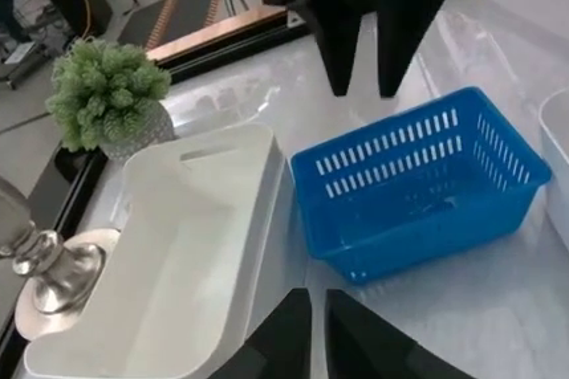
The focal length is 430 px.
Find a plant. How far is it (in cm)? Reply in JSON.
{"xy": [110, 84], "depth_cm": 46.5}
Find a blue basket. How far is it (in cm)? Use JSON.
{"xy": [417, 187], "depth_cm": 35.5}
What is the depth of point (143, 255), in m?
0.357
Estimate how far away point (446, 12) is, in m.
0.509
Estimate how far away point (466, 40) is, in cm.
46.1
